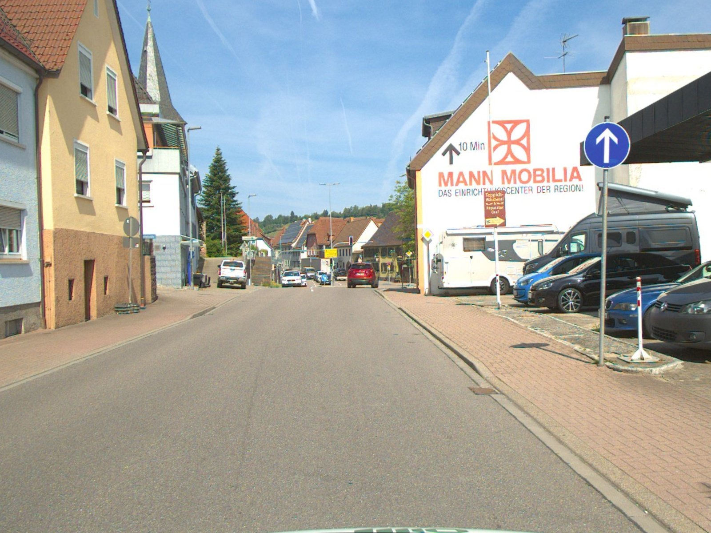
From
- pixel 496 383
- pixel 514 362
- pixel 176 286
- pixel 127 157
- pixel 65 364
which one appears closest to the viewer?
pixel 496 383

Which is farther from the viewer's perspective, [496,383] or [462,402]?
[496,383]

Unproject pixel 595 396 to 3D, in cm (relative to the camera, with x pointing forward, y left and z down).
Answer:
(815, -274, 142)

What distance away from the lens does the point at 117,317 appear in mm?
22184

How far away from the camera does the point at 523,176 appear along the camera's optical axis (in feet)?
108

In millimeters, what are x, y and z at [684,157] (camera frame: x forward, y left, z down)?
(20341, -9427, -3000)

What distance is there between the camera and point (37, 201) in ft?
58.5

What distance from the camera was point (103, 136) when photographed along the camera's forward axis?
22.3m

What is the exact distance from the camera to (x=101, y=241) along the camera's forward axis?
21.6m

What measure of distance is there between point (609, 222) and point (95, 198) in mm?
16842

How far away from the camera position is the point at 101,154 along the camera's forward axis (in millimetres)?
21844

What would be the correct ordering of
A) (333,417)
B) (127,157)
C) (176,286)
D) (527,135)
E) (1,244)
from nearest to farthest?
(333,417)
(1,244)
(127,157)
(527,135)
(176,286)

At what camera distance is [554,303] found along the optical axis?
18728 mm

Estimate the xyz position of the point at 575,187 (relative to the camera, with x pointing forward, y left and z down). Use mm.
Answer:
(32568, -10063, -3430)

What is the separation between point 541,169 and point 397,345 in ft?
69.8

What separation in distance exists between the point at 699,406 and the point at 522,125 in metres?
26.9

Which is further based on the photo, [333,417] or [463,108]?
[463,108]

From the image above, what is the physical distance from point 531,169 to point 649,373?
24427mm

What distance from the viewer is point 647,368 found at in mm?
9581

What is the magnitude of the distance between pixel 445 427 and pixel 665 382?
3454 mm

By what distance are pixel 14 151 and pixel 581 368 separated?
43.8 feet

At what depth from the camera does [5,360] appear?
41.7 ft

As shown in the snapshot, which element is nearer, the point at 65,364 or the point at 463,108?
the point at 65,364
